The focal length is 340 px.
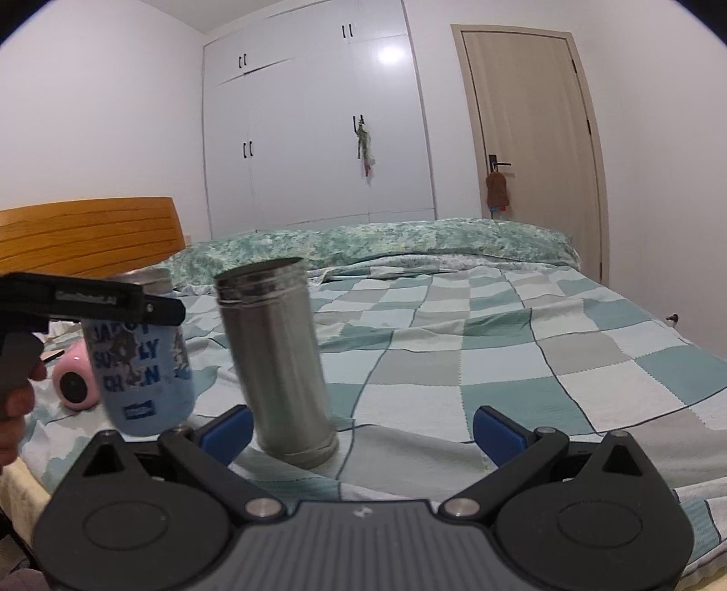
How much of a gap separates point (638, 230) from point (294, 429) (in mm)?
2124

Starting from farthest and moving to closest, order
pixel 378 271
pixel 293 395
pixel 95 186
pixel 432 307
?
pixel 95 186, pixel 378 271, pixel 432 307, pixel 293 395

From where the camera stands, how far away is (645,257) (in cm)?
139.5

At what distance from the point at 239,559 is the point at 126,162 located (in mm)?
2311

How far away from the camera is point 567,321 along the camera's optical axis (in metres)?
0.417

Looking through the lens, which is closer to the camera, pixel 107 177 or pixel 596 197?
pixel 107 177

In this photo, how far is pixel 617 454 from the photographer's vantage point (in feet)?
0.225

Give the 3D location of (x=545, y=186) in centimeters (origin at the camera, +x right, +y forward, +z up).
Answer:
(114.1, 180.3, 89.8)

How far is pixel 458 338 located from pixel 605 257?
82.11 inches

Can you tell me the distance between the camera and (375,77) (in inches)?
71.38

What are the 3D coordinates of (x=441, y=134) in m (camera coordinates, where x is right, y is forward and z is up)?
(0.479, 1.858, 1.218)

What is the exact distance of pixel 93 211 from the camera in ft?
4.149

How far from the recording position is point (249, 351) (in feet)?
0.663

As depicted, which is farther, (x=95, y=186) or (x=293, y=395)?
(x=95, y=186)

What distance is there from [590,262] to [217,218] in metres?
2.728

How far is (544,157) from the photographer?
174.7cm

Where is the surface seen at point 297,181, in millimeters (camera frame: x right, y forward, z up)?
(-472, 2141, 1003)

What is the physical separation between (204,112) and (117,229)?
1.379m

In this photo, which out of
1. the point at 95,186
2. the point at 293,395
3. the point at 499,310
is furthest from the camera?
the point at 95,186

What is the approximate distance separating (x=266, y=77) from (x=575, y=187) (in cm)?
230.5

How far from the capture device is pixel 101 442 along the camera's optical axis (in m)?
0.069

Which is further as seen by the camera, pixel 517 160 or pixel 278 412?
pixel 517 160

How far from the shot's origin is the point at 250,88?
1982mm
